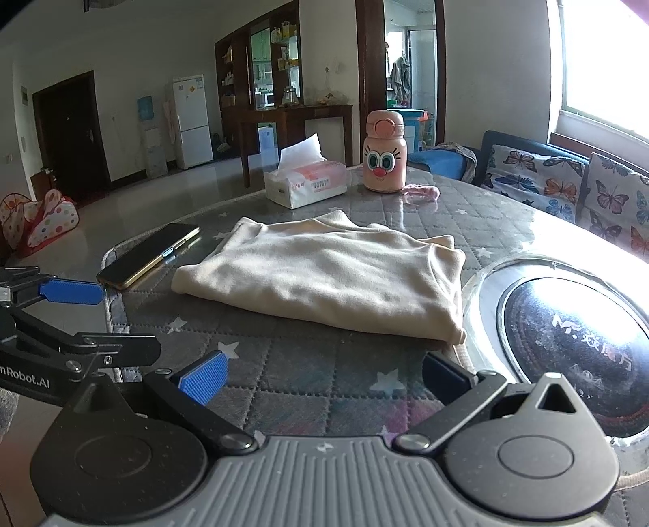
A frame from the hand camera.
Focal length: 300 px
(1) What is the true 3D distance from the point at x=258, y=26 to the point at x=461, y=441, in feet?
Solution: 15.2
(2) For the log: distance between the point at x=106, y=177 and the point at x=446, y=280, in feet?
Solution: 16.5
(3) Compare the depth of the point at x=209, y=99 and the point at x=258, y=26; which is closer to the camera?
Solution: point at x=258, y=26
